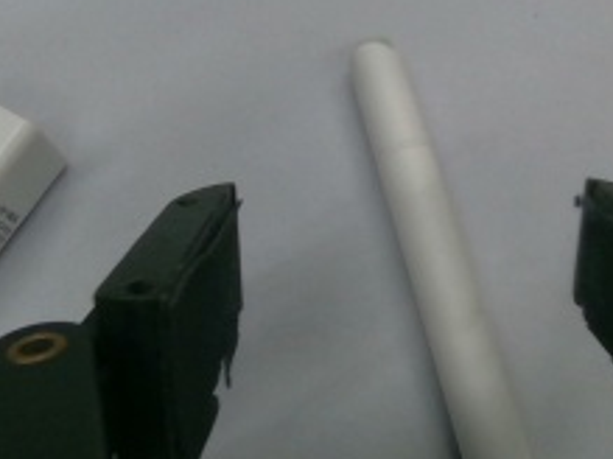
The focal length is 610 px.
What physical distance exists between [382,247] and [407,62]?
0.158 feet

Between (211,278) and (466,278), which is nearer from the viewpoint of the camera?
(211,278)

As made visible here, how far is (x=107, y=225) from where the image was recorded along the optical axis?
0.14m

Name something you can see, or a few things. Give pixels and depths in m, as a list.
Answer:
- pale table (594, 23): 0.151 m
- white pen (438, 286): 0.122 m

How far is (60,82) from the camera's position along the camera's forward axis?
0.15m

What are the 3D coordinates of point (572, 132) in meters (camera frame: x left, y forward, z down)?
(-0.065, 0.142, -0.023)

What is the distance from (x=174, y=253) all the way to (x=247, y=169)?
67 millimetres

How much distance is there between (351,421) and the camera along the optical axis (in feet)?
0.41

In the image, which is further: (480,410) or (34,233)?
(34,233)

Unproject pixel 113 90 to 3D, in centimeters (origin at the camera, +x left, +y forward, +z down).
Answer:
(4.7, 14.9, -3.4)

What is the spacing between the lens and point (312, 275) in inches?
5.27

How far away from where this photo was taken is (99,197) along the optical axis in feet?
0.46

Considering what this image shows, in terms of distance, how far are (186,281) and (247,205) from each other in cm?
6.8

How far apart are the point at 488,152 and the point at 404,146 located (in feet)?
0.08

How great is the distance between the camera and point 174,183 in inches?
5.55

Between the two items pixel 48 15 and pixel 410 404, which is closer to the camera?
pixel 410 404

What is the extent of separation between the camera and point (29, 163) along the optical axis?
0.13m

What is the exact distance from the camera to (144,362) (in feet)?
0.22
